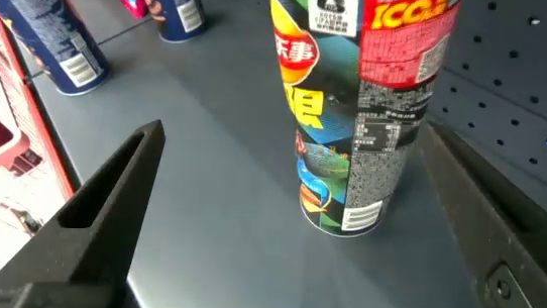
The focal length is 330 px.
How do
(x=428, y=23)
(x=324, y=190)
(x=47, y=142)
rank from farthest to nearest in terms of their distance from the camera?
(x=47, y=142) → (x=324, y=190) → (x=428, y=23)

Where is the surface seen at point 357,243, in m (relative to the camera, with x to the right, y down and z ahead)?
(0.061, 0.064, 0.245)

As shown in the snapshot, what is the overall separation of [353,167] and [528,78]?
159mm

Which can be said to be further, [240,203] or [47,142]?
[47,142]

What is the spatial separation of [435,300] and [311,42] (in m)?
0.19

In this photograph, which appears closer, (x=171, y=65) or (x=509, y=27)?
(x=509, y=27)

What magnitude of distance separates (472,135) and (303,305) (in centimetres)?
20.2

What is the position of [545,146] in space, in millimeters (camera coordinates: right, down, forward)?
(197, -5, 249)

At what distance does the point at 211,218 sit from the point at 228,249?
3.0 centimetres

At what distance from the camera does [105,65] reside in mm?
381

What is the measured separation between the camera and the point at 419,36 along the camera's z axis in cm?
11.4

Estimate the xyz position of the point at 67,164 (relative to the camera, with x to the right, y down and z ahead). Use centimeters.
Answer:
(-20.0, 1.0, 32.2)

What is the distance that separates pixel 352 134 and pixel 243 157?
0.16m

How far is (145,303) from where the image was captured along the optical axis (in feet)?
0.75

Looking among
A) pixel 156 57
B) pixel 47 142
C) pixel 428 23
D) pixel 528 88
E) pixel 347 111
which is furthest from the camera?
pixel 156 57

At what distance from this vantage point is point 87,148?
31.5 centimetres

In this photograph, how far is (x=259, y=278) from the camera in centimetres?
23.5

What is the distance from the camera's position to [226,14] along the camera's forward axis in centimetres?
44.2

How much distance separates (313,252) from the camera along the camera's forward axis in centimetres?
24.3

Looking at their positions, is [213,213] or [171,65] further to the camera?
[171,65]

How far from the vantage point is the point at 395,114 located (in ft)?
0.46

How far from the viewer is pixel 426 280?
0.23 meters

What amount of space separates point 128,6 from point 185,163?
11.98 inches
